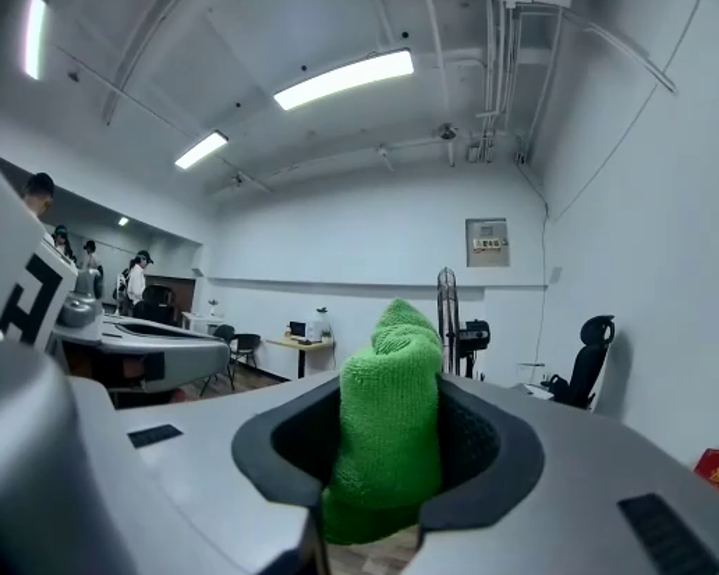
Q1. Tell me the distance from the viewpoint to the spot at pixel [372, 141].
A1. About 222.4 centimeters

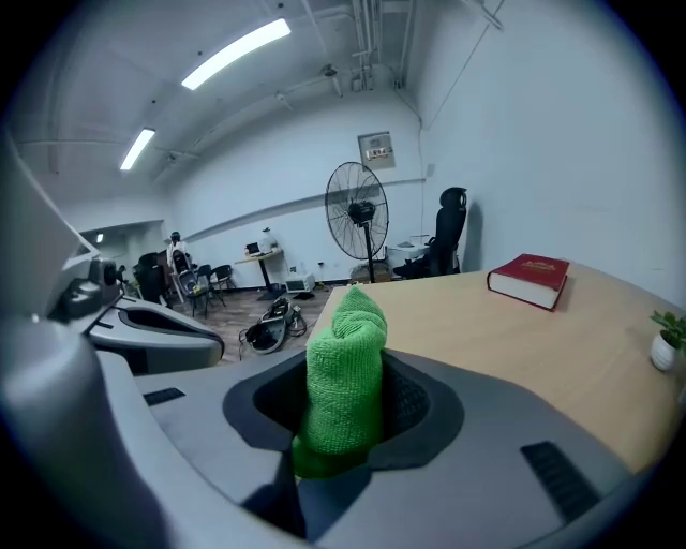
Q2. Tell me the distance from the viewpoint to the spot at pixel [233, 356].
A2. About 125.5 centimeters

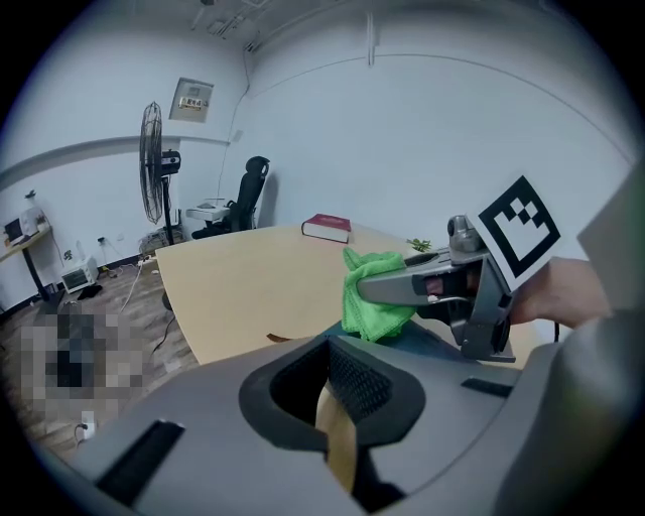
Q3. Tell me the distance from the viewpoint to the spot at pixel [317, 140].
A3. About 108.1 centimeters

